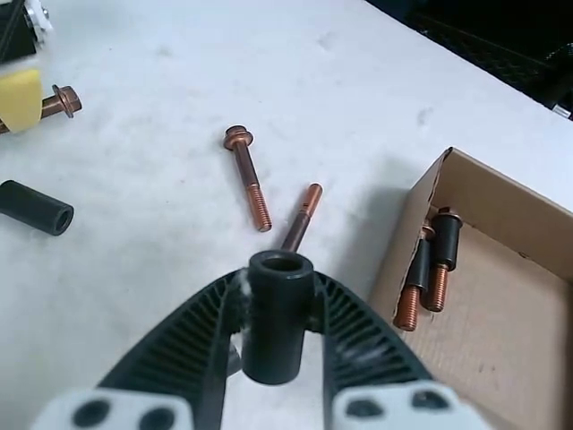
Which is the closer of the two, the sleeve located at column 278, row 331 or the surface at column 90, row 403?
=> surface at column 90, row 403
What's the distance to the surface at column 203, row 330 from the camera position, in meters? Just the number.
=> 0.099
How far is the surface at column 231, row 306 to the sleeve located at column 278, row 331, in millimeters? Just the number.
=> 17
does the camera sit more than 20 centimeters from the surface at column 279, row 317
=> No.
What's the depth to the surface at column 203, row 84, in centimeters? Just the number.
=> 30.4
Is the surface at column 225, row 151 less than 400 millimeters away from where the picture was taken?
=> Yes.
